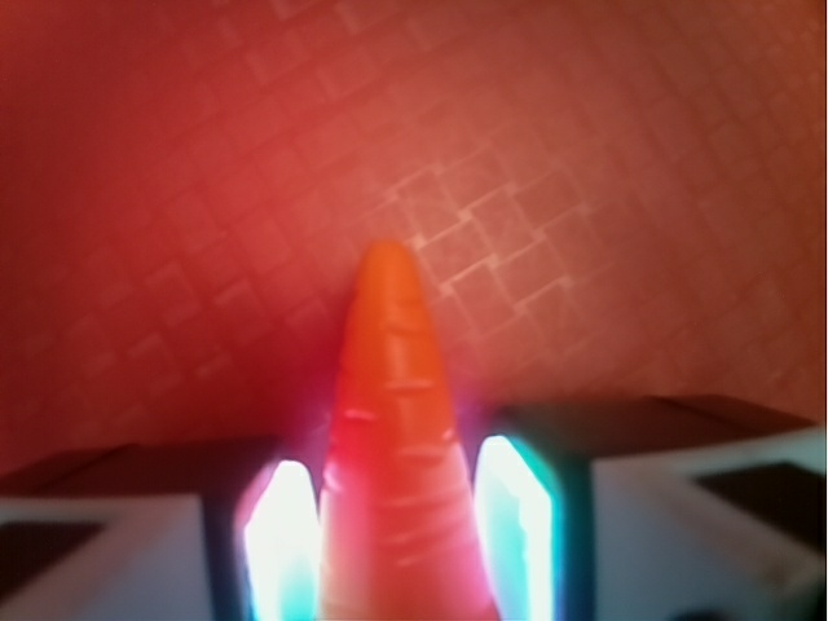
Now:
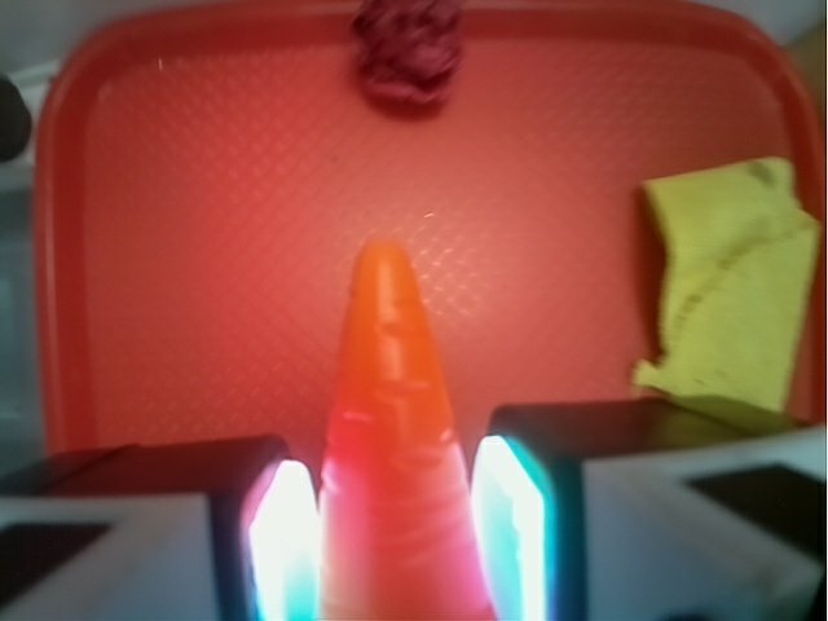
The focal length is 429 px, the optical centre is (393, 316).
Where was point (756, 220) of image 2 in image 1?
out of view
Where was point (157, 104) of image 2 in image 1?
out of view
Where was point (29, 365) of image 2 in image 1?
out of view
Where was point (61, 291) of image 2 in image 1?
out of view
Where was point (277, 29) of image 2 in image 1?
out of view
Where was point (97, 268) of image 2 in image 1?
out of view
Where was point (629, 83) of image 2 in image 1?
out of view
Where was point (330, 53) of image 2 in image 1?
out of view
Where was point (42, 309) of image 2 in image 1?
out of view
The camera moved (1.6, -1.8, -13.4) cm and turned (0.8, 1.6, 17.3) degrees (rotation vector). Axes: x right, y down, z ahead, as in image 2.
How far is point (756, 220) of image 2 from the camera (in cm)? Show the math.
Match in image 1: out of view, so can't triangulate
Depth ≈ 18.3 cm
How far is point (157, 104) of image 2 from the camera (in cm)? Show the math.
Match in image 1: out of view, so can't triangulate
Depth ≈ 19.8 cm
